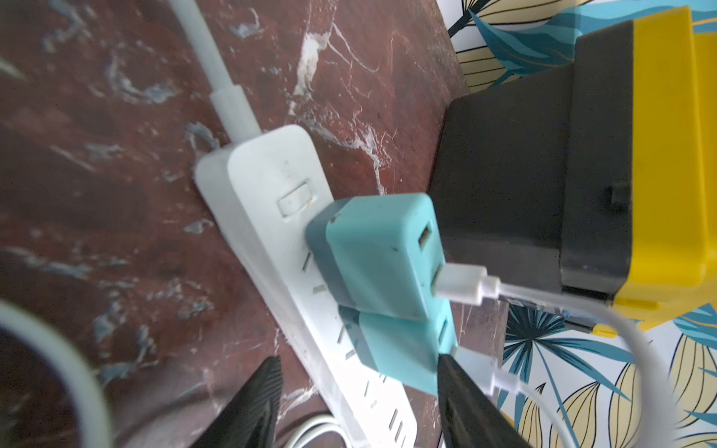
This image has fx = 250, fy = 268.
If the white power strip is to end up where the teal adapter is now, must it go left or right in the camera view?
right
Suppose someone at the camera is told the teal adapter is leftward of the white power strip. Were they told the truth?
no
